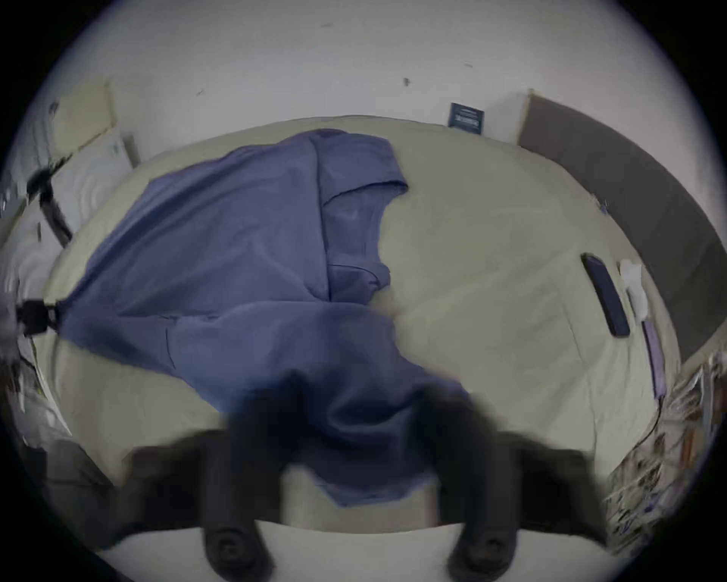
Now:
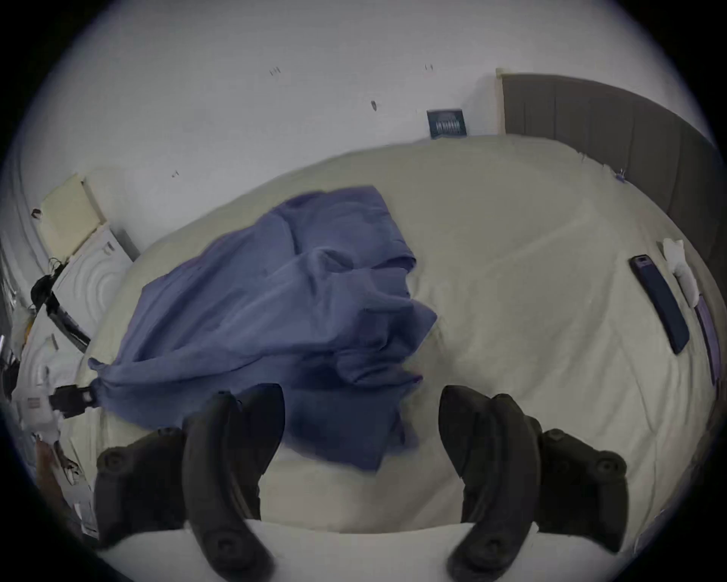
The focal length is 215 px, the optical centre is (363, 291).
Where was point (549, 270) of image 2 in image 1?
[506, 219]
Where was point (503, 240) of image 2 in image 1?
[477, 194]
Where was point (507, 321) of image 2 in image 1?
[466, 228]
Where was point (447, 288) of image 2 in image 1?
[429, 202]
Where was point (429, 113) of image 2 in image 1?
[454, 105]
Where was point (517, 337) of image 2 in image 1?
[472, 238]
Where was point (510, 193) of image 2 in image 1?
[495, 176]
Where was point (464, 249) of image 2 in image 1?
[446, 189]
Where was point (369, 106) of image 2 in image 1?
[402, 81]
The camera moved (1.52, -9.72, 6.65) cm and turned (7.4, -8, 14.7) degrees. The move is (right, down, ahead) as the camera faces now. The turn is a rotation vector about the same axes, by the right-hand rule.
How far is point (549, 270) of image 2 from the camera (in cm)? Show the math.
Match in image 1: (506, 219)
Lens distortion: too large to triangulate
Depth by eye ≈ 16.1 cm
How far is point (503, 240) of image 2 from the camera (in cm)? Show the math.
Match in image 1: (477, 194)
Lens distortion: too large to triangulate
Depth by eye ≈ 20.2 cm
